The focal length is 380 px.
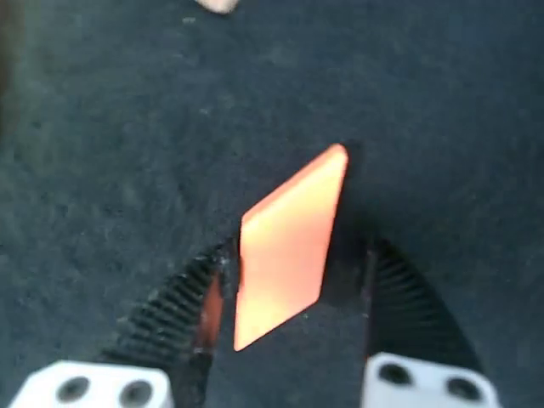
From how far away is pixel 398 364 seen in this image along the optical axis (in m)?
0.078

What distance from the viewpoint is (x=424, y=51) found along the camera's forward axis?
94 millimetres

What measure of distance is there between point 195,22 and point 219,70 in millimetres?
12

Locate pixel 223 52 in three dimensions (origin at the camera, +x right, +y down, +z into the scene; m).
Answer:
(-0.011, -0.036, 0.095)

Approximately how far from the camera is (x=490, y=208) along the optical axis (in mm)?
111

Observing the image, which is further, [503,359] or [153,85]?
[503,359]

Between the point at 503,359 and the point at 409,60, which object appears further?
the point at 503,359

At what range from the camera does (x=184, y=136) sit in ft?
0.343

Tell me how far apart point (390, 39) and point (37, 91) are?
0.090 metres

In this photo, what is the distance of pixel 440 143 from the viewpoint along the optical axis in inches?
4.07

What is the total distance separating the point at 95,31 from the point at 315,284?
90 mm

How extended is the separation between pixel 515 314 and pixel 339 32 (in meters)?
0.105

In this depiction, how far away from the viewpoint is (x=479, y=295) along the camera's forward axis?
12.3cm

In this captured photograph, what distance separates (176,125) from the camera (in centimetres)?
10.3

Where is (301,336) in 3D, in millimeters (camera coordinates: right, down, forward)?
(12, 48, 133)

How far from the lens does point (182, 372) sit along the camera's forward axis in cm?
8.1

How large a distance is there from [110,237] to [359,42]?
0.090 m

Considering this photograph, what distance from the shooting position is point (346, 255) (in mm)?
119

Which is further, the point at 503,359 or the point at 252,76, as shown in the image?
the point at 503,359

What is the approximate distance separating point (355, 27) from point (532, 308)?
10.5 cm

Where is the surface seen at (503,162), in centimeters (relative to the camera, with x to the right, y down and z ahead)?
(6.4, -1.0, 10.5)
